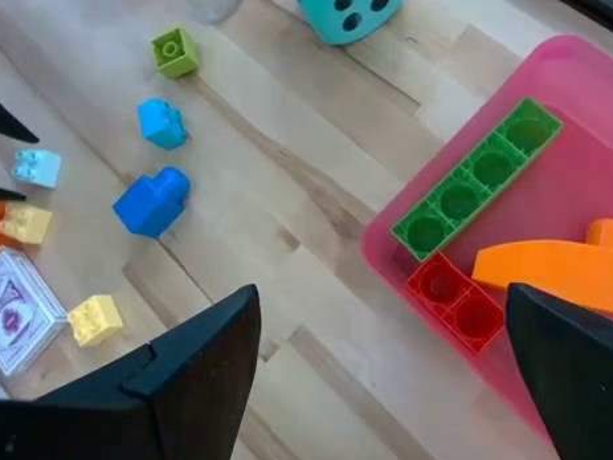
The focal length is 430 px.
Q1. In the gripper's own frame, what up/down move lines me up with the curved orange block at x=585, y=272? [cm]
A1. You'd move 5.6 cm down.

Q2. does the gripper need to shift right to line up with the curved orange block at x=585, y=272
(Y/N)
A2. Y.

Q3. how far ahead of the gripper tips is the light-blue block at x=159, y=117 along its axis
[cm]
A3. Roughly 27.3 cm ahead of the tips.

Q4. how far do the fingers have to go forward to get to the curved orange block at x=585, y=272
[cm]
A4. Something like 14.2 cm.

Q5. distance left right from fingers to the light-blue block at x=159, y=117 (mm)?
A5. 172 mm to the left.

